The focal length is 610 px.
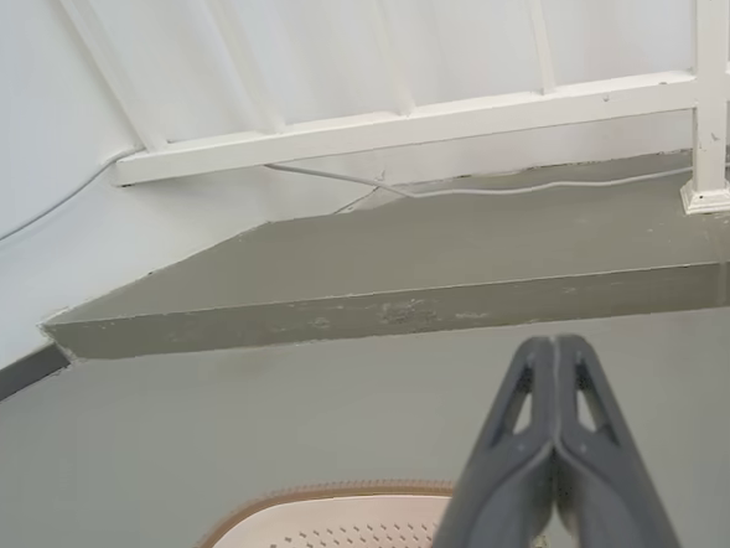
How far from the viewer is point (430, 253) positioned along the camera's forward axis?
89.8 centimetres

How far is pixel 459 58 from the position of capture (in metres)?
0.984

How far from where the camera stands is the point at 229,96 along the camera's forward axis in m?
1.048

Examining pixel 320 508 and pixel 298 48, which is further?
pixel 298 48

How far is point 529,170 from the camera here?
1.024 meters

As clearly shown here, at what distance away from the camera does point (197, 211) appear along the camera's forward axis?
1.105 metres

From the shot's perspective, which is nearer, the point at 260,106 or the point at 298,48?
the point at 260,106

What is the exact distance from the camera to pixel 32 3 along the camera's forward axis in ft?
2.996

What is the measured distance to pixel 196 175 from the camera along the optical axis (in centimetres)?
108.1

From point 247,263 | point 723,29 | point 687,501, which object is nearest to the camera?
point 687,501

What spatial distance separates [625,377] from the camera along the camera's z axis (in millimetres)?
665

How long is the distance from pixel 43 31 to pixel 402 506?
79.2 cm

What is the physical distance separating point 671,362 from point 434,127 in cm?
43.1

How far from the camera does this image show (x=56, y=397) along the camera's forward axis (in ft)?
3.403

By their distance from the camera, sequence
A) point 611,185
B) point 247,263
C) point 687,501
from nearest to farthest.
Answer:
point 687,501
point 611,185
point 247,263

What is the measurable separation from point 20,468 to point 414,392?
53.9 centimetres

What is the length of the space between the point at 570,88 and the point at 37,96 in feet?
2.329

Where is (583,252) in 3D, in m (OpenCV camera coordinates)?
(0.287, -0.030, 0.780)

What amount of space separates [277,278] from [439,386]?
1.068ft

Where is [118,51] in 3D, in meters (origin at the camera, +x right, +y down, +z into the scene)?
(-0.321, -0.299, 0.947)

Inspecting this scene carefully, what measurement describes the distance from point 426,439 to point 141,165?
595 mm

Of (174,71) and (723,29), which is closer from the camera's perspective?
(723,29)

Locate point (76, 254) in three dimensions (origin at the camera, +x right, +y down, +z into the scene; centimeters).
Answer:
(-42.0, -2.6, 105.6)
